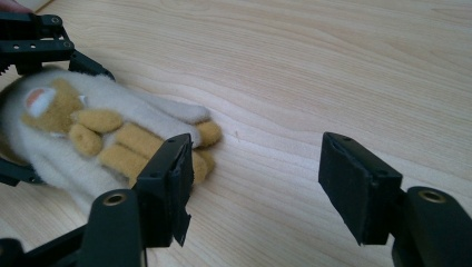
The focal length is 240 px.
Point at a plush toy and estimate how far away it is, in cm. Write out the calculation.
Position in the image: (86, 128)
Edge pixels: (82, 209), (120, 86)
Span in the image = sqrt((120 - 82)^2 + (209 - 86)^2) = 129 px
True span ≈ 9.6 cm
Distance from the camera = focal length * true span / span in the image = 240 * 9.6 / 129 = 17.9 cm
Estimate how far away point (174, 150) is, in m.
0.085
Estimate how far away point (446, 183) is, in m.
0.150
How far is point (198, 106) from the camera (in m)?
0.196
